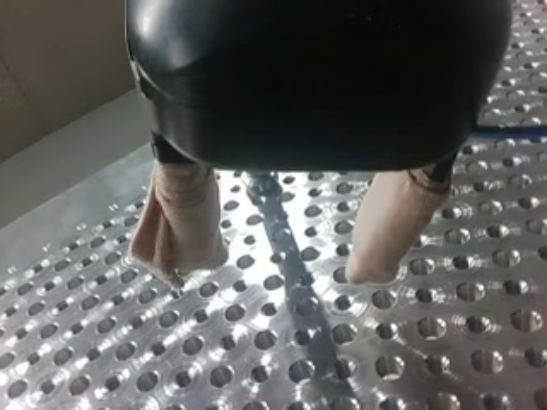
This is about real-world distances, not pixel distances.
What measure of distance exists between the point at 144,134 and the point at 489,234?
6.417 feet

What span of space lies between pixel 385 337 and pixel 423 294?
0.022 meters

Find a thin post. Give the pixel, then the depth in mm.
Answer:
(294, 282), 202 mm

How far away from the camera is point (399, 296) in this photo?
18.3cm

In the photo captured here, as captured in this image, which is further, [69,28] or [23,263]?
[69,28]

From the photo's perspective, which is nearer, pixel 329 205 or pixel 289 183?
pixel 329 205

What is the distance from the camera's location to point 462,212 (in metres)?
0.208

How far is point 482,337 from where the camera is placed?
16.1cm

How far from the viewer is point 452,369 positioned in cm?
15.5

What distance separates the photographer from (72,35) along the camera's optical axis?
230.2cm

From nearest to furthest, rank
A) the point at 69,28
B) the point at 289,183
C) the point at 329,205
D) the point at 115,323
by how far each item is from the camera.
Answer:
1. the point at 115,323
2. the point at 329,205
3. the point at 289,183
4. the point at 69,28

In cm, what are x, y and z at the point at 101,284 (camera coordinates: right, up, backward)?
(-7.8, -3.6, -23.5)

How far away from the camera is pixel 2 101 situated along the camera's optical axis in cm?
217.7

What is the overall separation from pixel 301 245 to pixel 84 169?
186.2cm

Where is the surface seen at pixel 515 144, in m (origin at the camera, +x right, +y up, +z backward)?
(0.107, 0.027, -0.234)

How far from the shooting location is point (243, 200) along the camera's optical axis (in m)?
0.258

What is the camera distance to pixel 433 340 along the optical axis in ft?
0.541

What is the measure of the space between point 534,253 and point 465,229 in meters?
0.026
